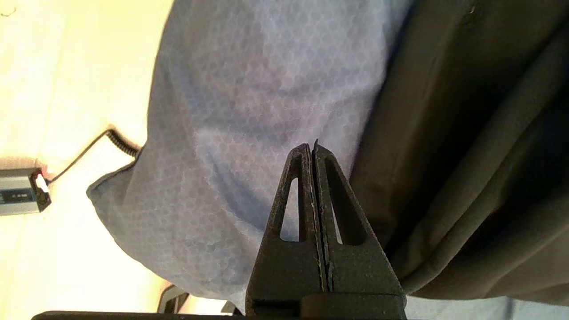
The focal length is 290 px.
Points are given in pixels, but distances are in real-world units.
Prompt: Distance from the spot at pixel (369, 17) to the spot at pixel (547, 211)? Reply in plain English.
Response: They're about 6.0 inches apart.

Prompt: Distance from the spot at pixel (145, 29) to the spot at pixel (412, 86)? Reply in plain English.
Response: They're about 29.7 inches apart.

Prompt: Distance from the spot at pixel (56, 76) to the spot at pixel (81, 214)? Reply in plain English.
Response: They're about 15.0 inches apart.

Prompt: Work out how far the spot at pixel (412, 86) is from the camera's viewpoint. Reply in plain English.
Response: 7.4 inches or so.

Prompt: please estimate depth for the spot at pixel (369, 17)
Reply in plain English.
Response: Maybe 7.3 inches.

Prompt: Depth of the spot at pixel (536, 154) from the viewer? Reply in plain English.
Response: 6.8 inches from the camera.

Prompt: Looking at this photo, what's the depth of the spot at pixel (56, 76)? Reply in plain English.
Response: 28.0 inches or so.

